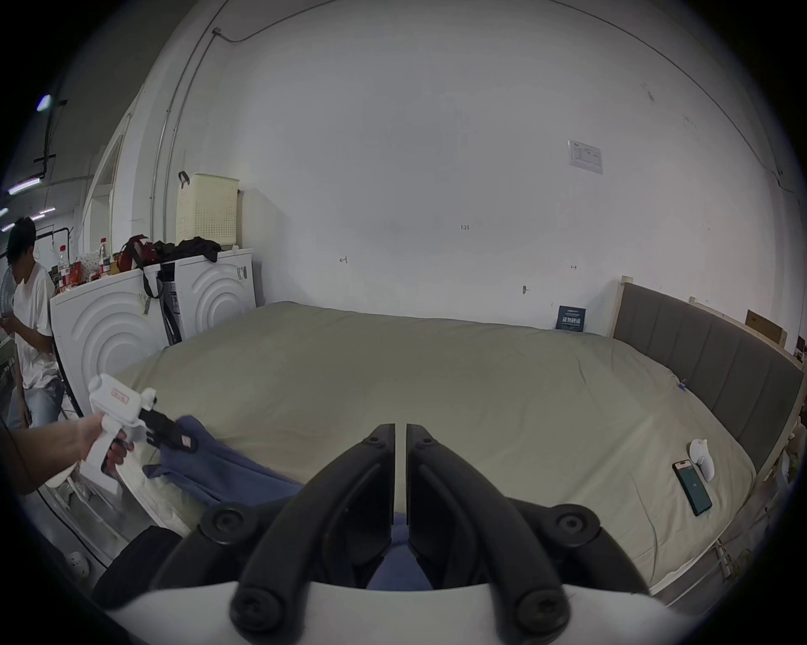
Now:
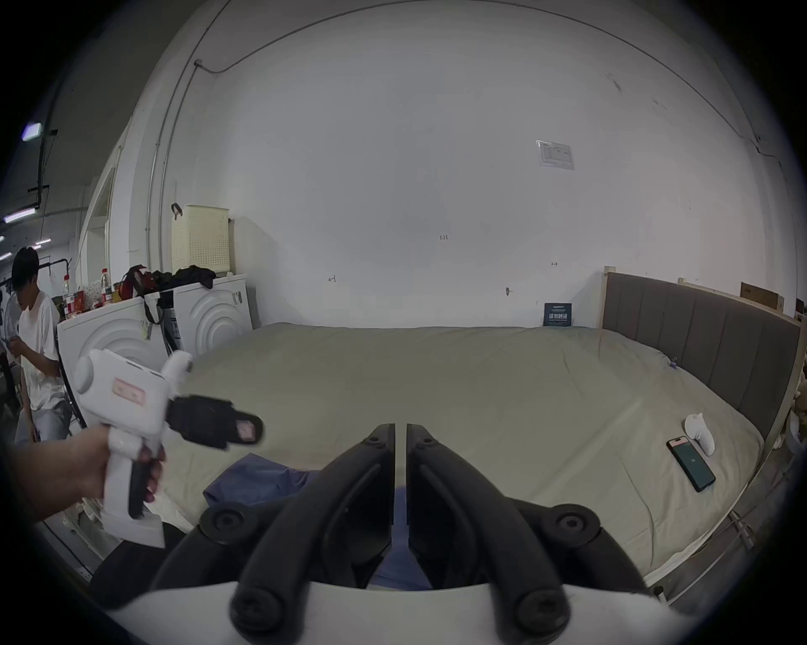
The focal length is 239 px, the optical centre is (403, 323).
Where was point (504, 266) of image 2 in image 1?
[523, 264]
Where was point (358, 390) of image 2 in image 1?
[370, 384]
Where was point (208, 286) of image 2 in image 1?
[212, 259]
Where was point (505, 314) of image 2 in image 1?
[518, 313]
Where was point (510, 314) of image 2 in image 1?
[523, 313]
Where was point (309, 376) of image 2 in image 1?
[317, 364]
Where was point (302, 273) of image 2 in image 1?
[312, 251]
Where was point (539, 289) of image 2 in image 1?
[554, 291]
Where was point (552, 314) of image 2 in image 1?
[566, 318]
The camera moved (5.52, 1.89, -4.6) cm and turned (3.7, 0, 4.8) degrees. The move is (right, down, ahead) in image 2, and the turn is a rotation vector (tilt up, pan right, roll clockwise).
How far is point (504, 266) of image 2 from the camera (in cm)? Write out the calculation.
In image 1: (523, 264)
Lens distortion: too large to triangulate
Depth ≈ 116.6 cm
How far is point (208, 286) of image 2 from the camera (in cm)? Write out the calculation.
In image 1: (212, 259)
Lens distortion: too large to triangulate
Depth ≈ 100.1 cm
